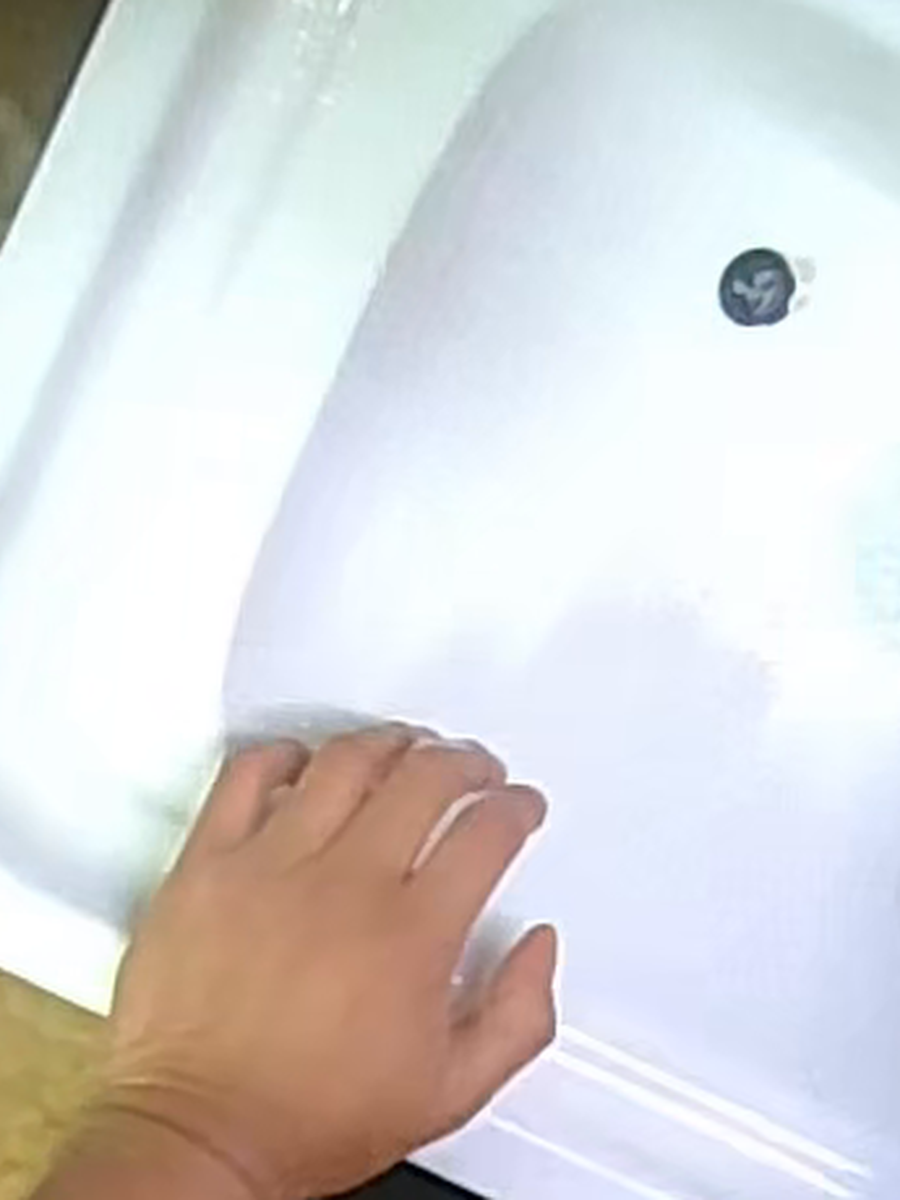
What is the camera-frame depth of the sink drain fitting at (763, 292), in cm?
59.6
